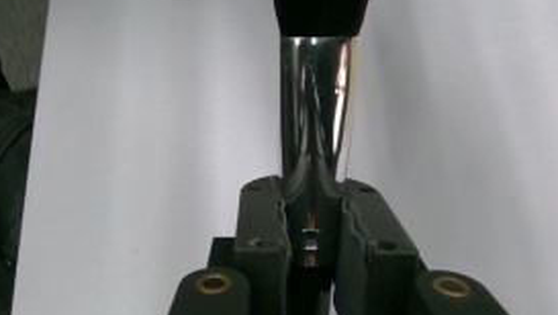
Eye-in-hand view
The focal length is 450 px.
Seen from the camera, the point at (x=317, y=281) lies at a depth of 3.4 inches.
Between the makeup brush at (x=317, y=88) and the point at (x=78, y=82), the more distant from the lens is the point at (x=78, y=82).
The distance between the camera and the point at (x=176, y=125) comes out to 7.5 inches.
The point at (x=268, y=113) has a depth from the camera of 7.7 inches.
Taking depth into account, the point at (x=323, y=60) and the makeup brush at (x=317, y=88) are 0.2 inches apart.
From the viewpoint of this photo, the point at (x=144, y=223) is 6.8 inches away.
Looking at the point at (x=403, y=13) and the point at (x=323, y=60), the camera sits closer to the point at (x=323, y=60).
